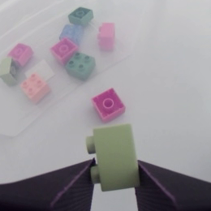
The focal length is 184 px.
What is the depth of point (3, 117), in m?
0.181
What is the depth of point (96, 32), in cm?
18.4
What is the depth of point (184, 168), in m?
0.219
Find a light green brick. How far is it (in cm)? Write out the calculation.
Pixel: (114, 156)
Edges: (107, 127), (117, 189)
Span in the image = √((117 − 107)² + (189 − 127)²) = 63 px
Actual span ≈ 3.2 cm
Depth = focal length × actual span / span in the image = 184 × 3.2 / 63 = 9.3 cm
